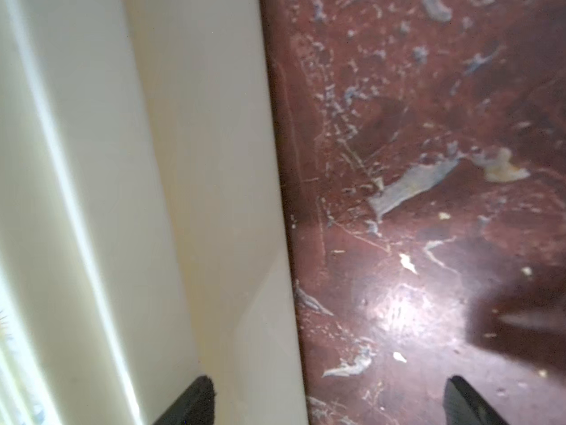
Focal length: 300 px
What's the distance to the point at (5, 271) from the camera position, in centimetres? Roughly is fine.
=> 8 centimetres.
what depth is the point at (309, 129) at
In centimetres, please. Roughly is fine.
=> 12 centimetres.
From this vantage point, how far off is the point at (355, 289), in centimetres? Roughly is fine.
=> 12 centimetres.
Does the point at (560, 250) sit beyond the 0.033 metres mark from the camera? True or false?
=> True.
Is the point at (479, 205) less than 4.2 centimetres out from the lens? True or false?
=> False.
